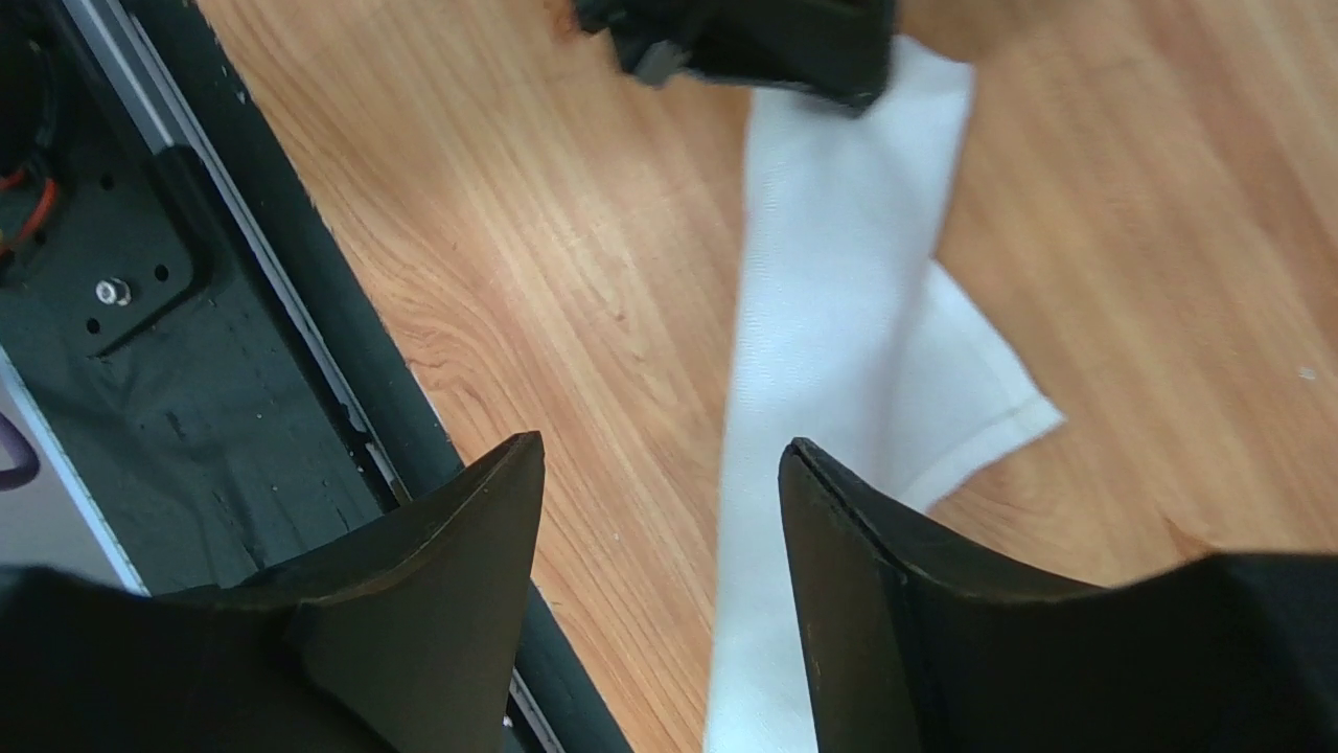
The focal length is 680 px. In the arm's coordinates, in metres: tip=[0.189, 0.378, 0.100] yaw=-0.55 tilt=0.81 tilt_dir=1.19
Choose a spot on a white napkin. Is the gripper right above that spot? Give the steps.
White napkin: pixel (880, 372)
Spot straight below the gripper: (704, 403)
Gap right in the image ≈ 0.056 m
Gap up in the image ≈ 0.011 m
Image right, in the arm's axes = (cos(yaw), sin(yaw)) = (cos(-0.55), sin(-0.55)) = (0.853, -0.523)
Image up, in the arm's axes = (-sin(yaw), cos(yaw)) = (0.523, 0.853)
Move = gap right × image right + gap up × image up = 0.056 × (0.853, -0.523) + 0.011 × (0.523, 0.853) = (0.054, -0.020) m
Goal = tip + move = (0.189, 0.378) + (0.054, -0.020) = (0.243, 0.358) m
Length of the move = √(0.054² + (-0.020)²) = 0.058 m
Lined up (within 0.02 m)? 0.058 ≥ 0.02, so no
